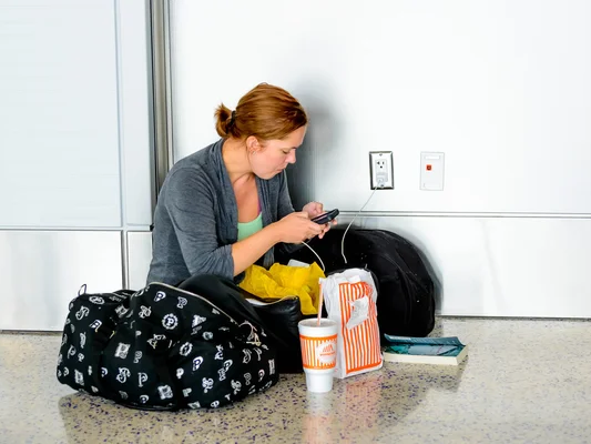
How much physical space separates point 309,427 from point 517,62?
1454 millimetres

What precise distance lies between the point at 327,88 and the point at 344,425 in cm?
127

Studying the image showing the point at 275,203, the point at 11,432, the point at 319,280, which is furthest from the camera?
the point at 275,203

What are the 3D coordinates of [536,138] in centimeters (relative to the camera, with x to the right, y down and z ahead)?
(78, -27, 258)

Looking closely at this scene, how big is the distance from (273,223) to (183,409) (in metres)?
0.60

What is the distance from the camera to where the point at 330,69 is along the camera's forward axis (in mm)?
2614

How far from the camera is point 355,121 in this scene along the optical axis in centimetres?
263

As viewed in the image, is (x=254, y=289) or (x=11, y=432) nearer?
(x=11, y=432)

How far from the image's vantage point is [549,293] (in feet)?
8.61

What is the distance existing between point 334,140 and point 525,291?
81 centimetres

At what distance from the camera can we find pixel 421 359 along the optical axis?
2173mm

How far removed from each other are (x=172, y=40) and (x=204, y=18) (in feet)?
0.43

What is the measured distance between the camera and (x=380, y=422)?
68.6 inches

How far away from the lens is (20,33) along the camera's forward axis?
8.39ft

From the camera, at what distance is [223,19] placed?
103 inches

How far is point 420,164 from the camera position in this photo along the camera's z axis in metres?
2.63

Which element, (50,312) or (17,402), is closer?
(17,402)

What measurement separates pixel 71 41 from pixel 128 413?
1.31 metres

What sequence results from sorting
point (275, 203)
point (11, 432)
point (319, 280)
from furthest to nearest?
1. point (275, 203)
2. point (319, 280)
3. point (11, 432)

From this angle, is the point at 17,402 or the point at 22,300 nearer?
the point at 17,402

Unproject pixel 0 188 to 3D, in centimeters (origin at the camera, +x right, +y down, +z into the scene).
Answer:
(-98, -11, 262)

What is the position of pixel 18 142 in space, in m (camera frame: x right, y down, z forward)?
(-0.92, -0.26, 2.60)

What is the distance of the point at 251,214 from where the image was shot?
2.35 meters
